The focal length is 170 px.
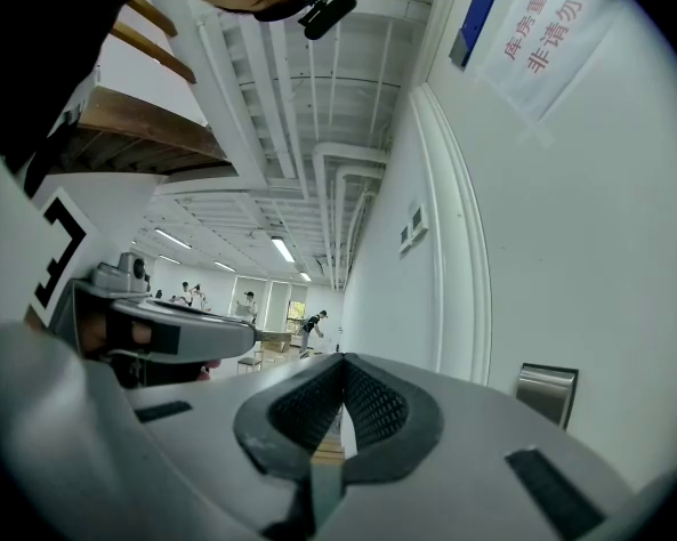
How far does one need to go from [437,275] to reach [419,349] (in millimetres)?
209

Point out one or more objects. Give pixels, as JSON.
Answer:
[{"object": "lock plate", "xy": [547, 390]}]

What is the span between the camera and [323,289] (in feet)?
14.128

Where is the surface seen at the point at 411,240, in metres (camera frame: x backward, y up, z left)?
(-0.531, 0.099, -0.237)

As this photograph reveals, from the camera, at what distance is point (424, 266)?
442mm

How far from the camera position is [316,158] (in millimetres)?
1102

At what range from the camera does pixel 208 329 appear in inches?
3.73

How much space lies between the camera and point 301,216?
2486mm

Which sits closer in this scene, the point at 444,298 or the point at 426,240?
the point at 444,298

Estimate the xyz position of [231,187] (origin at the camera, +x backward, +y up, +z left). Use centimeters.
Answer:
(-164.8, 91.7, 119.4)

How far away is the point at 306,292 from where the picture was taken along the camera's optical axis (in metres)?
4.276

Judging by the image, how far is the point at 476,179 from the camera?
24.3 cm

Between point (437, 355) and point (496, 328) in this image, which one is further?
point (437, 355)

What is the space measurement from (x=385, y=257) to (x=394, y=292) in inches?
11.11

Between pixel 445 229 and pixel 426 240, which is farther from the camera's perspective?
pixel 426 240

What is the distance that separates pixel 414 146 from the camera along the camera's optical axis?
543 millimetres

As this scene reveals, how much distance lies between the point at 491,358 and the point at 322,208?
174.4 centimetres

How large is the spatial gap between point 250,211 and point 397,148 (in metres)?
2.112
